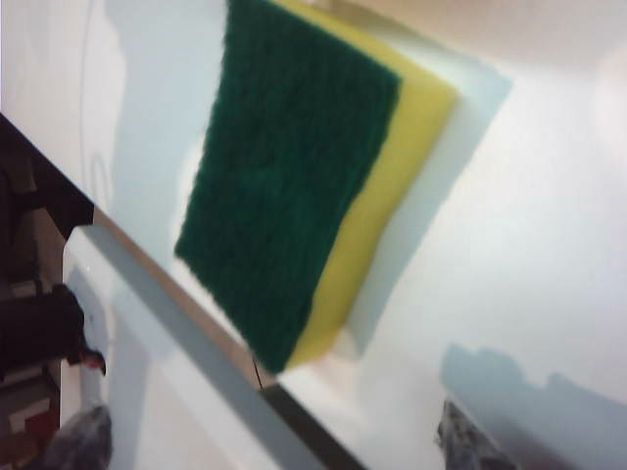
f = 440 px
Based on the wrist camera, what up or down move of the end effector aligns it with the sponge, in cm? 4.5cm up.
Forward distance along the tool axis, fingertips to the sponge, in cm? 5.4cm.
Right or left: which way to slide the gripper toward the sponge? Right.
